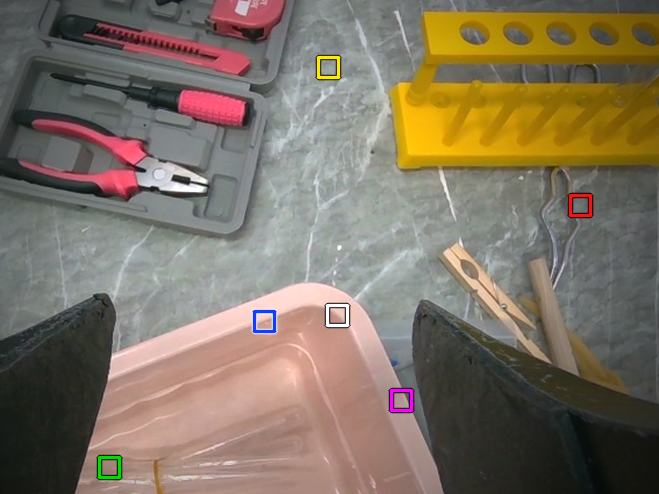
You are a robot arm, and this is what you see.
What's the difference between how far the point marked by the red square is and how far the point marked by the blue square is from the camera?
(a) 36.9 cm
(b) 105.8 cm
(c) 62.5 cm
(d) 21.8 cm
(d)
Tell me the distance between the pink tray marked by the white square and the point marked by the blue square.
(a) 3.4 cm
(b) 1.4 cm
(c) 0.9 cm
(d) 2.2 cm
(a)
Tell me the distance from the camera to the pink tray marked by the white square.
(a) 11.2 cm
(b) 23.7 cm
(b)
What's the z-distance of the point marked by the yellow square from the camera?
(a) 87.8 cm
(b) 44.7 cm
(b)
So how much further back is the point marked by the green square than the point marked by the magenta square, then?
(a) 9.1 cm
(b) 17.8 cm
(a)
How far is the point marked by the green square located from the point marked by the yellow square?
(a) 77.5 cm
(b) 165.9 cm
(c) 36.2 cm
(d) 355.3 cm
(c)
